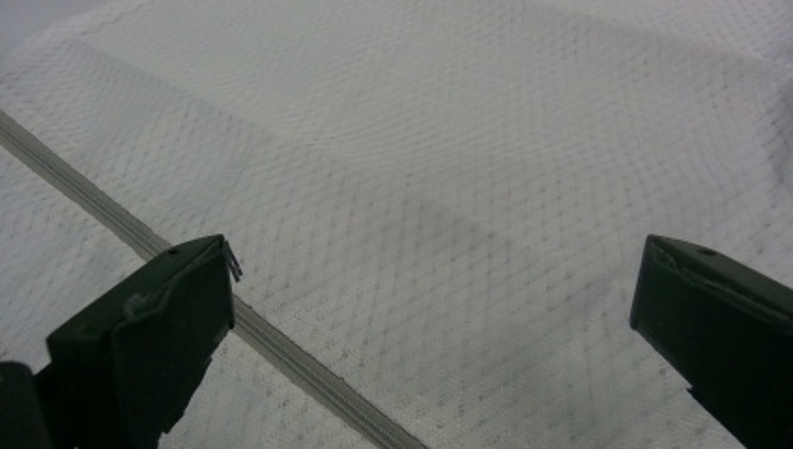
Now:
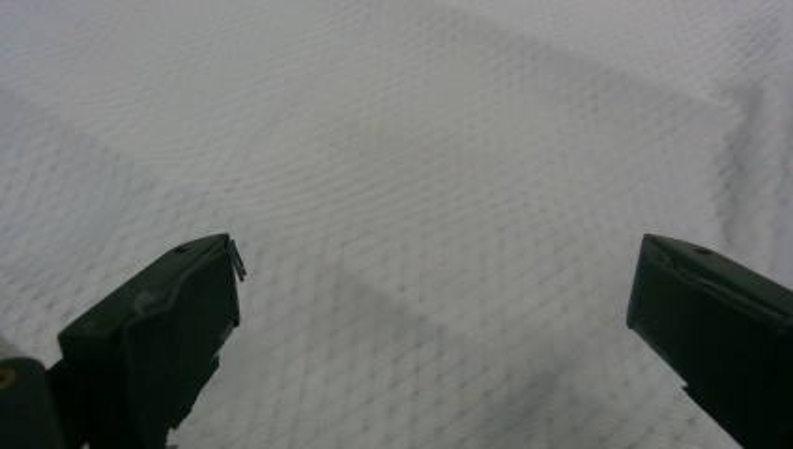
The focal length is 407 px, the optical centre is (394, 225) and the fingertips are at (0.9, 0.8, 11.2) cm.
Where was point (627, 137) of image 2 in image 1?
[678, 96]
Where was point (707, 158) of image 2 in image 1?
[760, 110]
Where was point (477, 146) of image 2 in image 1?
[534, 109]
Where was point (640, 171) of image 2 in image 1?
[691, 123]
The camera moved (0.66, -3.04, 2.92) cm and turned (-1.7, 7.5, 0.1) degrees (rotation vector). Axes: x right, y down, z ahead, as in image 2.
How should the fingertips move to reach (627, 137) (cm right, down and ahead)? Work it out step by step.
Same point in image 1: (678, 96)
Lens distortion: small
Corrected for the turn = (678, 96) rotated by (1.7, -7.5, -0.1) degrees = (607, 93)
Disparity in y = 93 - 137 = -44 px
Pixels from centre = 93 - 225 = -132 px
Depth = (focal length * move down - pixels from centre * move ahead) / disparity = (407 * (-3.04) - (-132) * 2.92) / (-44) = (-1237.28 - (-385.44)) / (-44) = -851.84 / (-44) = 19.4 cm
Right of the camera = (x - centre x) * depth / focal length = (627 - 394) * 19.4 / 407 = 11.1 cm
Down from the camera = (y - centre y) * depth / focal length = (137 - 225) * 19.4 / 407 = -4.2 cm
Offset = (right, down, depth) - fingertips = (11.1, -4.2, 19.4) - (0.9, 0.8, 11.2) = (10.2, -5.0, 8.2) cm
Would the fingertips close on that exact spot? no
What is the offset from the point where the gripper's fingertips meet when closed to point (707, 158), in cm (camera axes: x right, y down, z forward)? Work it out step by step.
Same point in image 1: (760, 110)
Lens distortion: small
Corrected for the turn = (760, 110) rotated by (1.7, -7.5, -0.1) degrees = (676, 108)
Disparity in y = 108 - 158 = -50 px
Pixels from centre = 108 - 225 = -117 px
Depth = (focal length * move down - pixels from centre * move ahead) / disparity = (407 * (-3.04) - (-117) * 2.92) / (-50) = (-1237.28 - (-341.64)) / (-50) = -895.64 / (-50) = 17.9 cm
Right of the camera ~ 13.9 cm
Down from the camera ~ -3.0 cm
Offset = (right, down, depth) - fingertips = (13.9, -3.0, 17.9) - (0.9, 0.8, 11.2) = (13.0, -3.8, 6.7) cm
Would the fingertips close on that exact spot? no
